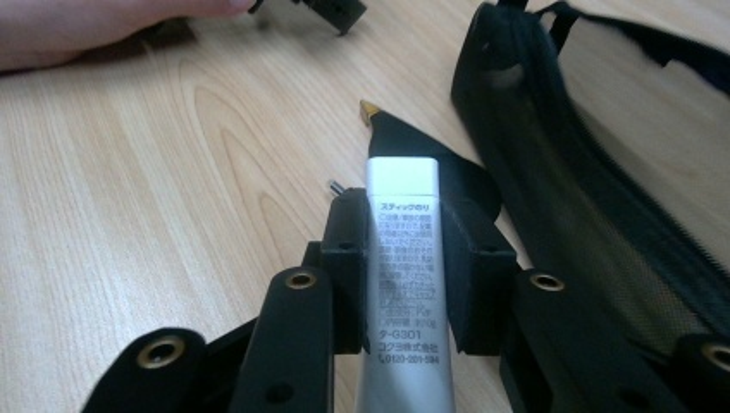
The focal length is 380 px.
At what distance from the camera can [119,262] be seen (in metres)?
0.167

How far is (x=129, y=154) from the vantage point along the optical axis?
0.197 metres

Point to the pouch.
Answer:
(558,188)

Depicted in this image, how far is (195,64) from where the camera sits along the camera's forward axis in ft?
0.777

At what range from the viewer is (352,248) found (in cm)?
7.6

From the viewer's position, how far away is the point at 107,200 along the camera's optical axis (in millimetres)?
182

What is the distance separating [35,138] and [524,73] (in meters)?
0.246

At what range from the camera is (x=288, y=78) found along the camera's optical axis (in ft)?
0.778

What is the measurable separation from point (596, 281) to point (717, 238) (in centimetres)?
13.2

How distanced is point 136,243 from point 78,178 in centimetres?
5.2

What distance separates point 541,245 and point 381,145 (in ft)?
0.302

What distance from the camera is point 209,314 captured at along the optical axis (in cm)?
15.9

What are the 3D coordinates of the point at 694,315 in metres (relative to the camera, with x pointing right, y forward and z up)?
(0.090, 0.101, -0.030)

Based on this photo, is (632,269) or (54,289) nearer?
(632,269)

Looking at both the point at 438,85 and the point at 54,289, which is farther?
the point at 438,85

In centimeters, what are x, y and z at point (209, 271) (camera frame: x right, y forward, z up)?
(-7.0, 16.9, -2.9)

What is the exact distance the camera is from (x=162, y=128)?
20.8 centimetres

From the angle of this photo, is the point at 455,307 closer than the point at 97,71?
Yes
